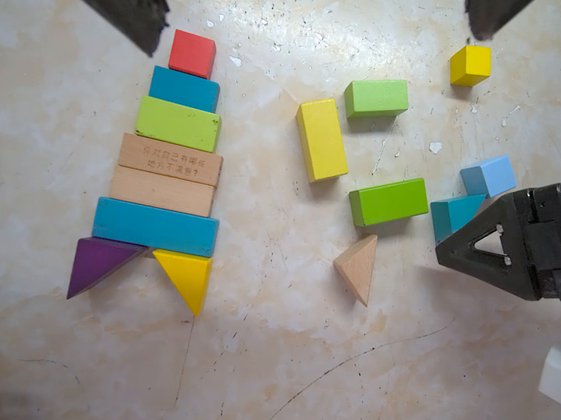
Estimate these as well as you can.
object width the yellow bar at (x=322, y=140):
3.4 cm
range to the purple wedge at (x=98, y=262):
23.2 cm
